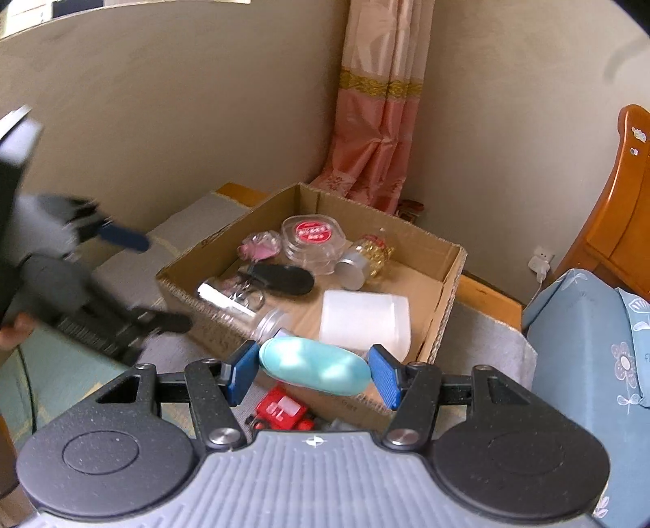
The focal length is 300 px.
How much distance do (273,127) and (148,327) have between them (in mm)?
629

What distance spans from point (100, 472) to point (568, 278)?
42.73 inches

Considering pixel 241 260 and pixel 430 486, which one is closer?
pixel 430 486

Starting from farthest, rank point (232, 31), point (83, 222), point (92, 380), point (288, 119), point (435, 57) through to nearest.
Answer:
1. point (435, 57)
2. point (288, 119)
3. point (232, 31)
4. point (92, 380)
5. point (83, 222)

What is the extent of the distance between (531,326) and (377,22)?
103.9 cm

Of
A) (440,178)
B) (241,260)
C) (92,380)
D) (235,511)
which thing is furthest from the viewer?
(440,178)

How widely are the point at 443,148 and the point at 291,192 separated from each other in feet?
2.683

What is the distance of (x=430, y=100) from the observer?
2.866 ft

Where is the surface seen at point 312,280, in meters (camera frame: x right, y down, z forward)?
(-0.003, 0.002, 0.338)

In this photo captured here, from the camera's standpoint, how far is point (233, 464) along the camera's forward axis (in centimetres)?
4.8

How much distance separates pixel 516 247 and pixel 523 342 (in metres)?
0.848

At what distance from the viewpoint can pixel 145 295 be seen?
335mm

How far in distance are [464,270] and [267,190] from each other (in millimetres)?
890

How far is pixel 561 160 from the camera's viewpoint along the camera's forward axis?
713 millimetres

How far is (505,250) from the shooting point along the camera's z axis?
1029 mm

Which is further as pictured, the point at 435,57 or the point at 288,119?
the point at 435,57

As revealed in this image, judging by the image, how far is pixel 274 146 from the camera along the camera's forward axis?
0.697 meters

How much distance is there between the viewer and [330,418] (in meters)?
0.236

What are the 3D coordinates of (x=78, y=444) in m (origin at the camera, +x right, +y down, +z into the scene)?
(-0.049, 0.035, 0.042)

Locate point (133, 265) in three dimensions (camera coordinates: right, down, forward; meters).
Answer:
(-0.248, -0.018, 0.364)

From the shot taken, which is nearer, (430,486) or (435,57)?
(430,486)

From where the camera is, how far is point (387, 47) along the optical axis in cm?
56.7

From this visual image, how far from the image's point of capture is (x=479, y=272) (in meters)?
1.150
